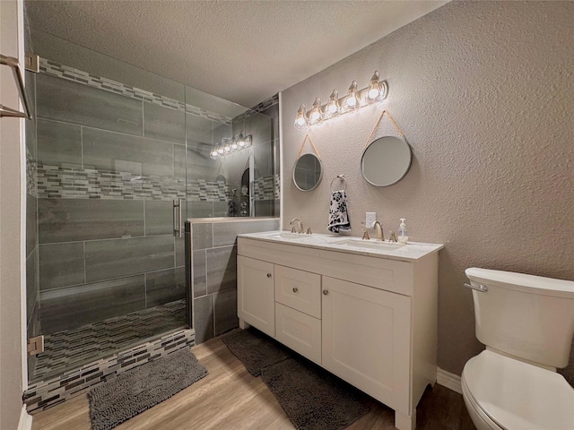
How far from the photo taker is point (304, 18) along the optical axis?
162 cm

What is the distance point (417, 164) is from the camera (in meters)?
1.63

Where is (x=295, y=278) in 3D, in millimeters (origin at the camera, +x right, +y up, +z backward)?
(58, -432, -1668)

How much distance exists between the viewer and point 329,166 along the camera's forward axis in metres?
2.15

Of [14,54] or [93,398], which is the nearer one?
[14,54]

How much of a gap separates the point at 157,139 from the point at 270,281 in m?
1.92

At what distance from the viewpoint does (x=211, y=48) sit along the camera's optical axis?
1.91 metres

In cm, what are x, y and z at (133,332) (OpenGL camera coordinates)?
(-126, -96, -199)

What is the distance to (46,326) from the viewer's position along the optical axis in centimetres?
194

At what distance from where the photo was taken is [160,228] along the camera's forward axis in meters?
2.61

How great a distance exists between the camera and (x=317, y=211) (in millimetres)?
2275

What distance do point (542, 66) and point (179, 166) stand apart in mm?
2864

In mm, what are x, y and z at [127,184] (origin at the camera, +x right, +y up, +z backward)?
(-1567, 304, -2402)

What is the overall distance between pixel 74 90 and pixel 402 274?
9.45 feet

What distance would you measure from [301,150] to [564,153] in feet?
5.70

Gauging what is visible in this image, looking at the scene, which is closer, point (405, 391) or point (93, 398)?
point (405, 391)

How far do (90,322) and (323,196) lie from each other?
2374mm

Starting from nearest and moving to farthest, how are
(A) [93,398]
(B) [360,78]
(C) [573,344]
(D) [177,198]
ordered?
(C) [573,344] < (A) [93,398] < (B) [360,78] < (D) [177,198]

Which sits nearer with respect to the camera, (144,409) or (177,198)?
(144,409)

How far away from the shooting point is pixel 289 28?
1.70m

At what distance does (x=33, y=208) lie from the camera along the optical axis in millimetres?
1773

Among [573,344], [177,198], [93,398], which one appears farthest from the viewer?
[177,198]

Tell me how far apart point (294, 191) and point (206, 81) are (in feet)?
4.51
